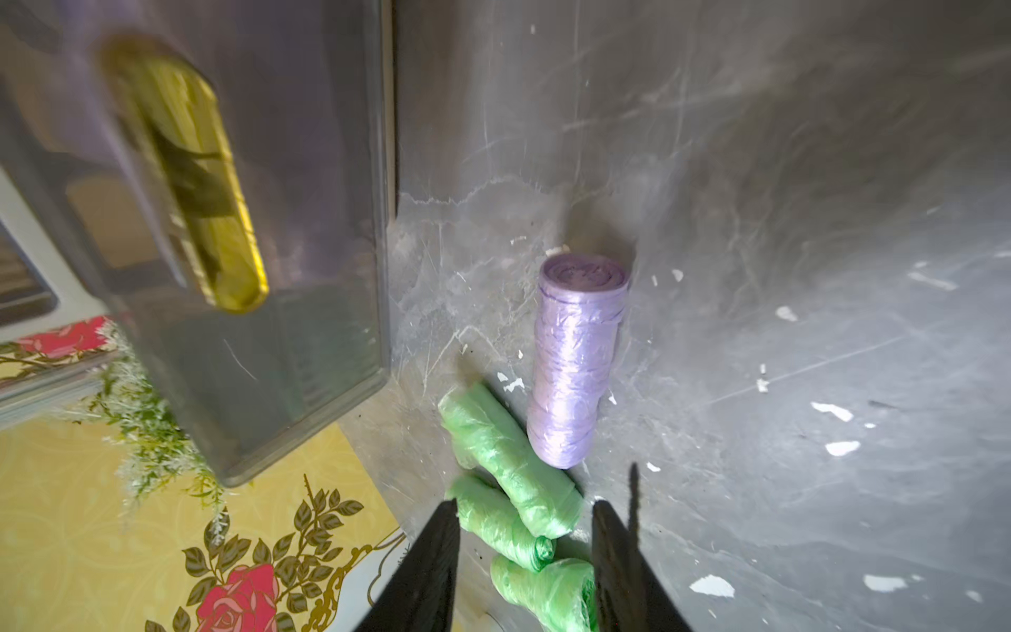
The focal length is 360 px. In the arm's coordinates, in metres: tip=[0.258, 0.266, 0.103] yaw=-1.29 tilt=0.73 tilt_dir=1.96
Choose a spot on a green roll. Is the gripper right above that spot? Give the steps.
Green roll: pixel (489, 440)
Spot straight below the gripper: (667, 350)
Offset right in the picture: about -0.085 m
Offset up in the picture: about -0.091 m
Picture right, in the arm's axes = (cos(yaw), sin(yaw)) = (cos(-1.29), sin(-1.29)) = (0.277, -0.961)
Picture up, in the arm's axes = (-sin(yaw), cos(yaw)) = (0.961, 0.277)
Move = offset right * picture right + offset up * picture up = -0.085 * (0.277, -0.961) + (-0.091) * (0.961, 0.277) = (-0.111, 0.056) m
Target = tip + move = (0.258, 0.266) + (-0.111, 0.056) = (0.147, 0.322) m
Length of the move = sqrt((-0.111)^2 + 0.056^2) = 0.124 m
Lined up (within 0.02 m)? 0.124 >= 0.02, so no
